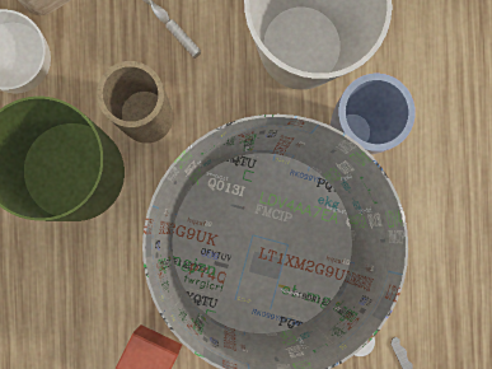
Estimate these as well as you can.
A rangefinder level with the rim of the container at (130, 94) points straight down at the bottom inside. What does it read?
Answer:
0.056 meters
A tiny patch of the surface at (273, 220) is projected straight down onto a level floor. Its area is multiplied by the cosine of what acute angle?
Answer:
0°
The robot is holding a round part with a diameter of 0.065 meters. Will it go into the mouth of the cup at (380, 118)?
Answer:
no
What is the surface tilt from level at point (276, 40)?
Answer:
0°
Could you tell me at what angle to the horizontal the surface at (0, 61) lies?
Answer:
0°
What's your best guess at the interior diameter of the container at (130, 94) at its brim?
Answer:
0.033 meters
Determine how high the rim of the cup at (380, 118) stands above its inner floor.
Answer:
0.065 meters
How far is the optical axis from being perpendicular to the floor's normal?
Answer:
85°
